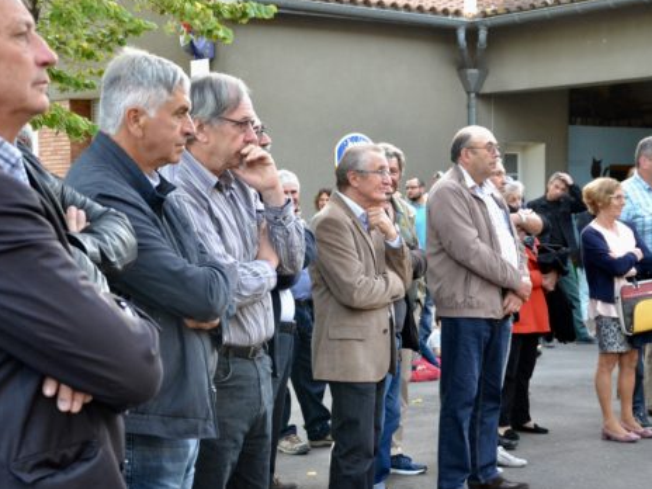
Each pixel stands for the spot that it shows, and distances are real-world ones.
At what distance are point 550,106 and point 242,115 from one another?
53.2ft

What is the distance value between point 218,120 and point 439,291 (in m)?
2.55

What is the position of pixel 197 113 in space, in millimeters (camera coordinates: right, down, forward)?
(-460, -470, 3639)

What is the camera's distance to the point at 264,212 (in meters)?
3.85

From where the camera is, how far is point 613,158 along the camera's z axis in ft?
67.3

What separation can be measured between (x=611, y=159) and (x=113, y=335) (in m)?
19.6

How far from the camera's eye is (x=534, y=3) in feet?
55.4

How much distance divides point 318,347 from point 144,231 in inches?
80.8

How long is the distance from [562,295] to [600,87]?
13.5 metres

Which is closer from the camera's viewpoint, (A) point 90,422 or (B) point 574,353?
(A) point 90,422

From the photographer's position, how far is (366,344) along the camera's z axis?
4.81 meters

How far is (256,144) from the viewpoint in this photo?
3786 mm

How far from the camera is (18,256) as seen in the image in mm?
1878

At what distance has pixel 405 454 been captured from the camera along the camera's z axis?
283 inches

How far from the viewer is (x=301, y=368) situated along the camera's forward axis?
24.6ft

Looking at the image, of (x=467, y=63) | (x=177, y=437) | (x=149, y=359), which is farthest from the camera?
(x=467, y=63)

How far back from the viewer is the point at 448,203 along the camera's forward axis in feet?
19.3

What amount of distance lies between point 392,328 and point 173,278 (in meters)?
2.27

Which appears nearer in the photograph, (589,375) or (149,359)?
(149,359)

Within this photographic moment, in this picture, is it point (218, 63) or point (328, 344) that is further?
point (218, 63)

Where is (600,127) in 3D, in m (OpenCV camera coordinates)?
(5.58, -2.38, 20.46)

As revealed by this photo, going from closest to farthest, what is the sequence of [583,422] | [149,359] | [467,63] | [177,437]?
[149,359] → [177,437] → [583,422] → [467,63]

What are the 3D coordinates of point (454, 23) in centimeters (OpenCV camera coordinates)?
(224, -385, 1765)
